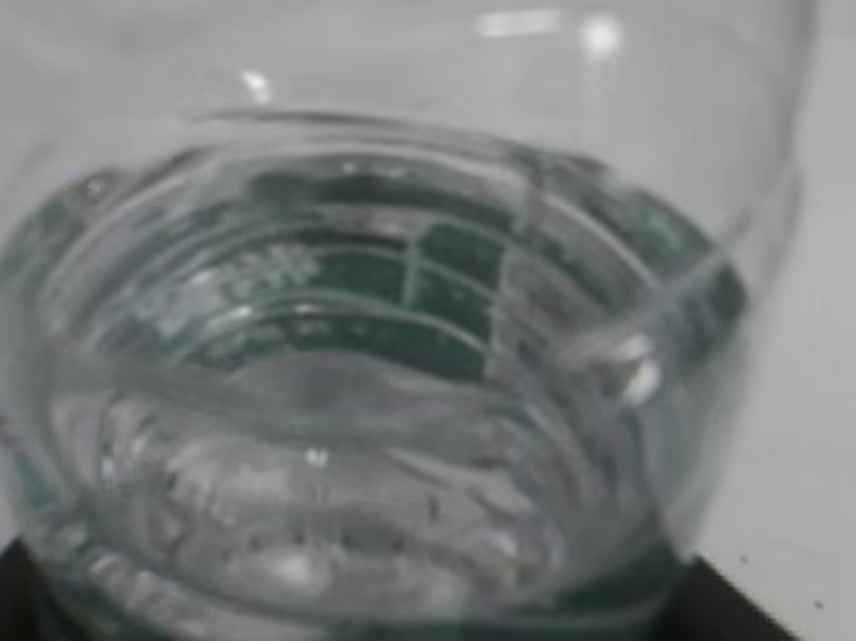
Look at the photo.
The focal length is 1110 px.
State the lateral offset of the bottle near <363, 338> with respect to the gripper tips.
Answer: 0.5 centimetres right.
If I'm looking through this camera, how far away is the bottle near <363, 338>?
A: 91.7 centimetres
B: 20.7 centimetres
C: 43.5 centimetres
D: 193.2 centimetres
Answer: B
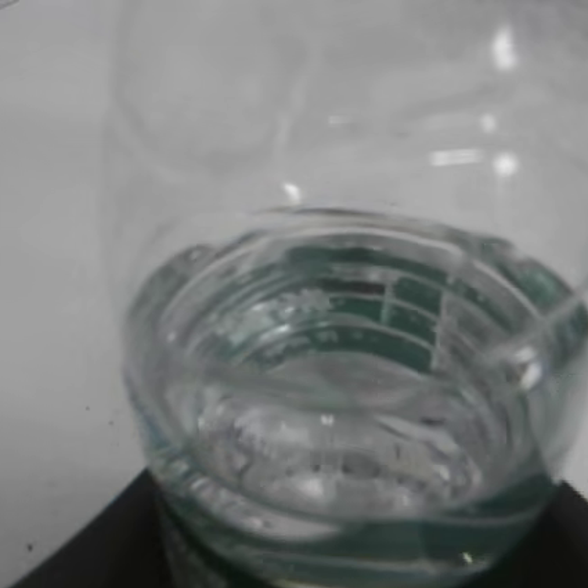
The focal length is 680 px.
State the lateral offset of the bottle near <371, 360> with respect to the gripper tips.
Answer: 0.9 centimetres right.
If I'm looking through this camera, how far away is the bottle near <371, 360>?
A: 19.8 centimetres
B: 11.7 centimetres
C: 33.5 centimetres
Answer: A
